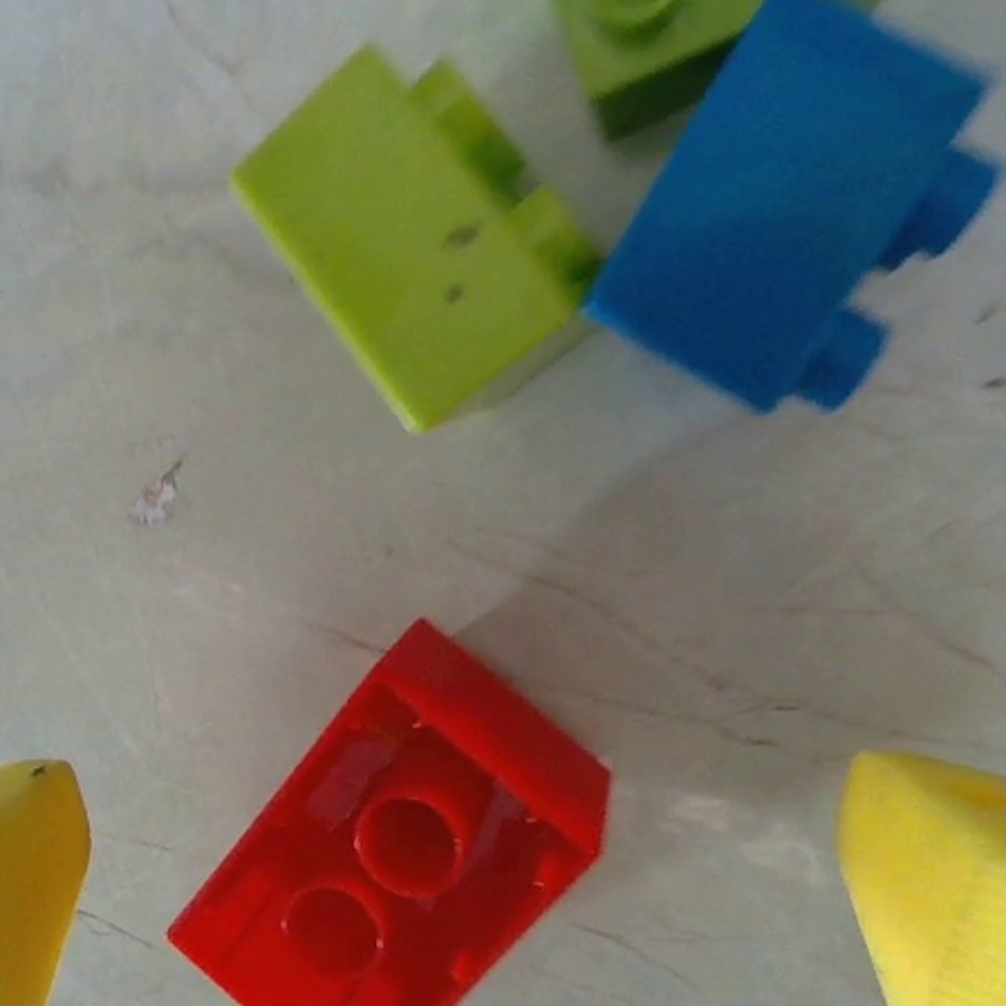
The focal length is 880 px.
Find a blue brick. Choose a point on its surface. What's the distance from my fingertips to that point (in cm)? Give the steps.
Where the fingertips would meet: at (458, 803), depth ≈ 9.3 cm
Blue brick: at (816, 171), depth ≈ 7.2 cm
Ahead = object depth − fingertip depth = 7.2 − 9.3 = -2.1 cm
Right of the fingertips ≈ 2.9 cm
Down from the fingertips ≈ -6.0 cm
Total distance = √(ahead² + right² + down²) = √((-2.1)² + 2.9² + (-6.0)²) = 7.0 cm
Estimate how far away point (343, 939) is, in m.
0.106
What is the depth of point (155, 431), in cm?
12.6
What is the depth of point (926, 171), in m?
0.071
